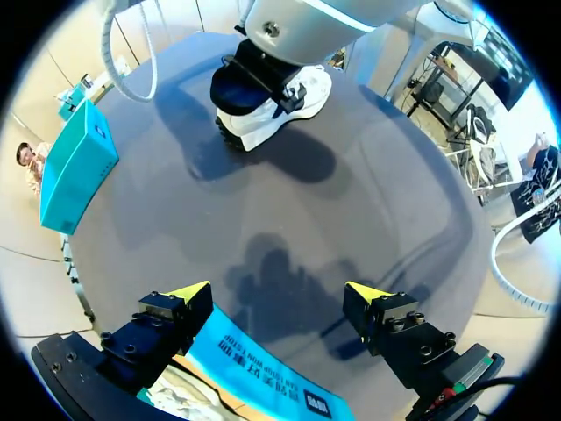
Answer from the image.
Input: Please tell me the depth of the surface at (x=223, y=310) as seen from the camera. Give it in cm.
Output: 26.4 cm
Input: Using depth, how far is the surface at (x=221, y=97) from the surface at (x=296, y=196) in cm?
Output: 19.8 cm
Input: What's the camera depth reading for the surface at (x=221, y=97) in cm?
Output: 17.2 cm
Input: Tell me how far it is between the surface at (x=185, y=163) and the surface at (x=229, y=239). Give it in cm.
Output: 18.4 cm
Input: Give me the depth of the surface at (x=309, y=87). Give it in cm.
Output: 30.9 cm
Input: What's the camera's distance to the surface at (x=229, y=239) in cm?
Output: 29.4 cm
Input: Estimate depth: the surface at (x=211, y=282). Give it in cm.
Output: 27.6 cm
